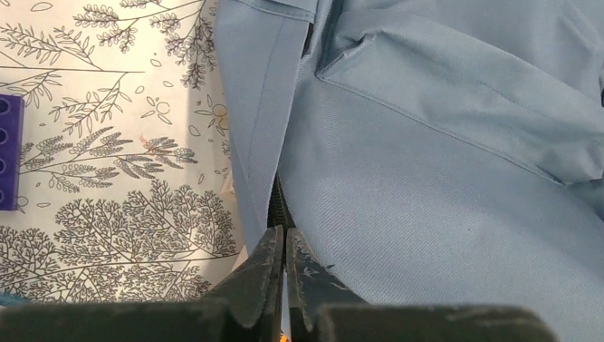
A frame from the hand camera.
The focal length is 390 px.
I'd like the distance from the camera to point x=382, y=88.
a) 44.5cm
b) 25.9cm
b)
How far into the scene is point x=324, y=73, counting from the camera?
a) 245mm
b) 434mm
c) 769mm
a)
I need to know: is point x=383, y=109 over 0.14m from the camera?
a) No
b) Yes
b)
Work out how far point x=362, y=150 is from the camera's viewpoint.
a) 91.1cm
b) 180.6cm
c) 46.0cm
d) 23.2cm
d)
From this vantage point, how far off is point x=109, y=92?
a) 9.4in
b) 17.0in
a)
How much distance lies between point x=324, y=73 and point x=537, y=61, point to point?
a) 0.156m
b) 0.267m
a)
